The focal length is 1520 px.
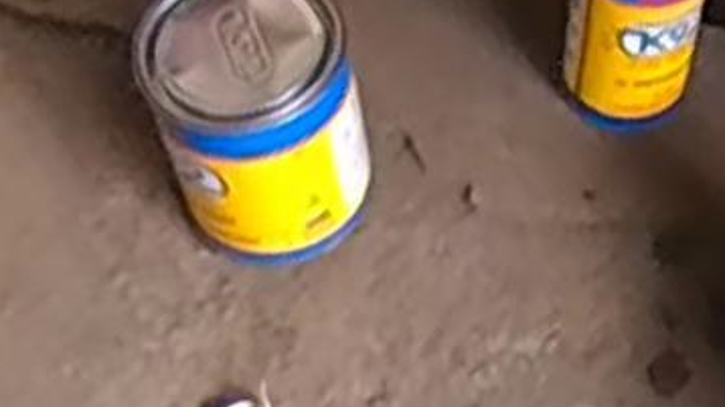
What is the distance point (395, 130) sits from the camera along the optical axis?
893 millimetres

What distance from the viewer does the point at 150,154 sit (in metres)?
0.909

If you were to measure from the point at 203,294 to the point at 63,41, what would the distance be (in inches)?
8.57

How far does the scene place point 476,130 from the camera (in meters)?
0.901

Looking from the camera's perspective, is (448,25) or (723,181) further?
(448,25)

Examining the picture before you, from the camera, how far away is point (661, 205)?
85.9 cm

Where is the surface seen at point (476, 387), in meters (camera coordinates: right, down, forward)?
(0.061, 0.099, 0.811)

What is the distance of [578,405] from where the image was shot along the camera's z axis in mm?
800

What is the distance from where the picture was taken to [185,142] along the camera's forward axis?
0.762 metres

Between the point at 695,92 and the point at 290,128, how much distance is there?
281 mm

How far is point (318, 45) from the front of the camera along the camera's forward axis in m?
0.766

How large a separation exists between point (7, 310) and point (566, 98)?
1.137 ft

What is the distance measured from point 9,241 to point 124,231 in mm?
66

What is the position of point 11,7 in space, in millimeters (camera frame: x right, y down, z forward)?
(-221, -124, 987)

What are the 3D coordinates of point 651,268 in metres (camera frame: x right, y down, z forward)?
(0.160, 0.036, 0.837)

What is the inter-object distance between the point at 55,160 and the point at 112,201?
0.050 metres

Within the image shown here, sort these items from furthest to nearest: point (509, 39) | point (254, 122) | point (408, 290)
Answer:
1. point (509, 39)
2. point (408, 290)
3. point (254, 122)

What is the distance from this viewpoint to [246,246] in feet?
2.755

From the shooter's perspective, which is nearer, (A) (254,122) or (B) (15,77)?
(A) (254,122)

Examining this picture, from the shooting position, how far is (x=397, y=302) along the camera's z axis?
2.762ft

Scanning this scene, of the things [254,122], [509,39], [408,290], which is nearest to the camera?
[254,122]

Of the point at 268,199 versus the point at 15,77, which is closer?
the point at 268,199

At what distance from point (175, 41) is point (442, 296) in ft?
0.664
